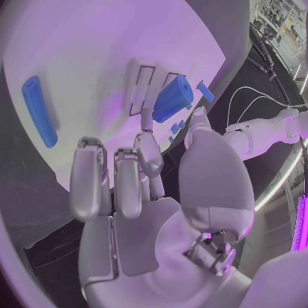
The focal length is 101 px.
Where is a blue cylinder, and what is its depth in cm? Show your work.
Pixel: (172, 98)
Opposite edges: (162, 91), (180, 109)
Size in the image = sqrt((180 - 162)**2 + (109 - 91)**2) = 25 px
Actual size ~ 2.9 cm
Depth = focal length * actual size / size in the image = 101 * 2.9 / 25 = 11.7 cm
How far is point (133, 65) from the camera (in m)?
0.09
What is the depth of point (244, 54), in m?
0.36
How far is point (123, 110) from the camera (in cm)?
12.1
